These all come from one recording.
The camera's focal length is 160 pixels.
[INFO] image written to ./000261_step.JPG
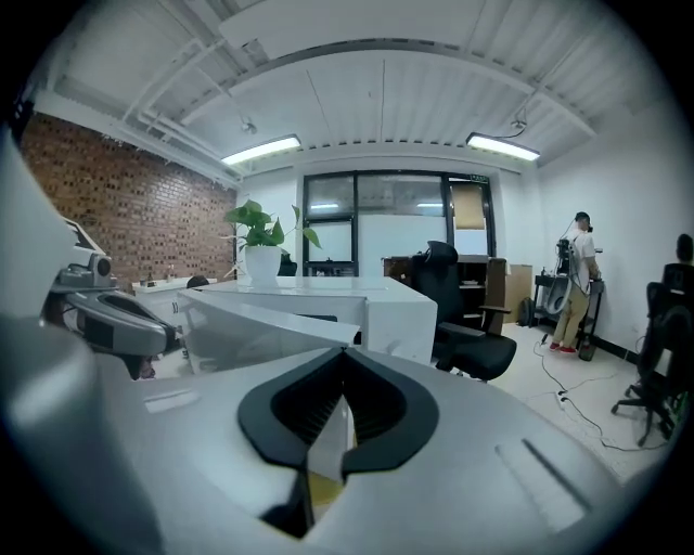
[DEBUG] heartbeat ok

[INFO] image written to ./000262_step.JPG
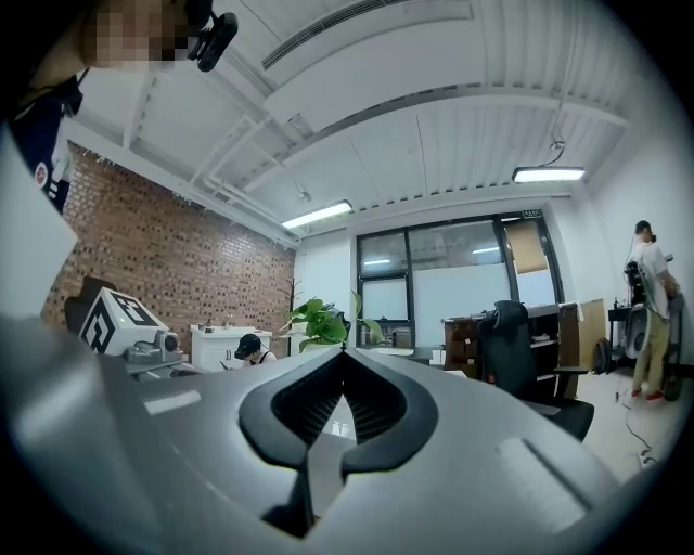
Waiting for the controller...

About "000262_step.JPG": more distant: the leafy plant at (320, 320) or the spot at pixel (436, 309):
spot at pixel (436, 309)
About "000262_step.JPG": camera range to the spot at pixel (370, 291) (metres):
2.91
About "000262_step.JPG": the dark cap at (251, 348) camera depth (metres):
1.12
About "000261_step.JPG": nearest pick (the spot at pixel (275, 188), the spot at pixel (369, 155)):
spot at pixel (369, 155)
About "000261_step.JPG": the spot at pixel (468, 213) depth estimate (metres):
2.42
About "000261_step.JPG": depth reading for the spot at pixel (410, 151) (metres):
2.14
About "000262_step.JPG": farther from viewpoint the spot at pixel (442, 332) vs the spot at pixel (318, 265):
spot at pixel (318, 265)
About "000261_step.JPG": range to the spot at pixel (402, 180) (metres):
2.60
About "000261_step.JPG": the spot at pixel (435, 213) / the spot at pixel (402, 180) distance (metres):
0.81
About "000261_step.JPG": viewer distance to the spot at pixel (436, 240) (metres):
2.60
